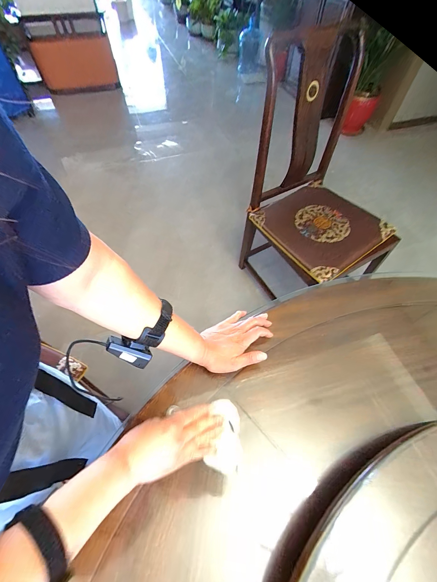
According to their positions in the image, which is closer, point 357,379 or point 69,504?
point 69,504

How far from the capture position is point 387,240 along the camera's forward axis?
103.5cm

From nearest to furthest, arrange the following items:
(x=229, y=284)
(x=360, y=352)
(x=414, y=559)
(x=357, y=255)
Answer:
(x=360, y=352) < (x=414, y=559) < (x=357, y=255) < (x=229, y=284)

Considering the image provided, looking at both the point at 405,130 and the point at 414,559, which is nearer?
the point at 414,559

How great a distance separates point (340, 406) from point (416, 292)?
0.322 metres

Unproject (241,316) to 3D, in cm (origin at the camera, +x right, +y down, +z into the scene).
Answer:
(4.5, 5.2, 51.8)

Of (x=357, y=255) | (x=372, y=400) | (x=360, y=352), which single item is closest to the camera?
(x=372, y=400)

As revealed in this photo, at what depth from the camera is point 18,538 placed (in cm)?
24.5

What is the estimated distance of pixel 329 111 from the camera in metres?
2.023

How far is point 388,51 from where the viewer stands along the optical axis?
6.008 ft

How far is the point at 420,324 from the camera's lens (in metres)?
0.533

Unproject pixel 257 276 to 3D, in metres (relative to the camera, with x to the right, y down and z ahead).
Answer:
(0.224, -0.084, 1.506)

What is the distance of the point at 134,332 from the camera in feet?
1.209

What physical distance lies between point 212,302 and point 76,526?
126.7 cm

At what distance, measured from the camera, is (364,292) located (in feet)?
1.866

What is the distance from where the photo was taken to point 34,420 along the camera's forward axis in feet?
1.222

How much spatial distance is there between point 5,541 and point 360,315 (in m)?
0.599

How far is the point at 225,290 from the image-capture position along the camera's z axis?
1.512 m

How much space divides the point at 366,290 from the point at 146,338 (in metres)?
0.478

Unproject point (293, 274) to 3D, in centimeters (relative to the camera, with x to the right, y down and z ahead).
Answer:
(41.7, -9.0, 143.8)

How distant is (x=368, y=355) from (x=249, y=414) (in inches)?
9.99

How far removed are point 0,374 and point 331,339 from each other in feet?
1.631

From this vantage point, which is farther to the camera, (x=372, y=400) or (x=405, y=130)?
(x=405, y=130)
